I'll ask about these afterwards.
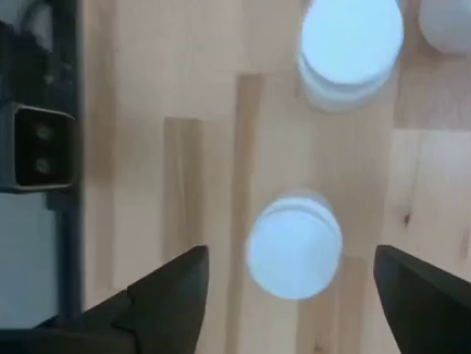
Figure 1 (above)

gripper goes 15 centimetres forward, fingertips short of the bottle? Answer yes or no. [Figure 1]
no

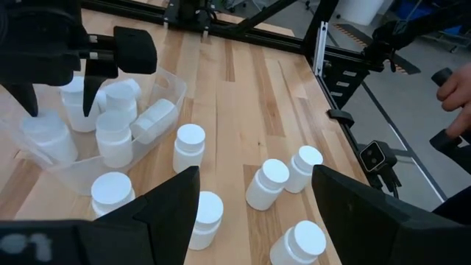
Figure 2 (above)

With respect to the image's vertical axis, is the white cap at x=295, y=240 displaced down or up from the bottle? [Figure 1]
down

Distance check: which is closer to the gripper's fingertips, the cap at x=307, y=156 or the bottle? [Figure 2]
the bottle

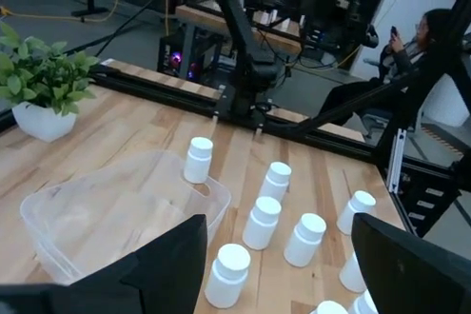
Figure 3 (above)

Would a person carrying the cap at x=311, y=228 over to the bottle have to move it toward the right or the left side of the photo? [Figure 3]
left

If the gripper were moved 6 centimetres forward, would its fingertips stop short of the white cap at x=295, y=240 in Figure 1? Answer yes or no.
no

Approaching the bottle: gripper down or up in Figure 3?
down

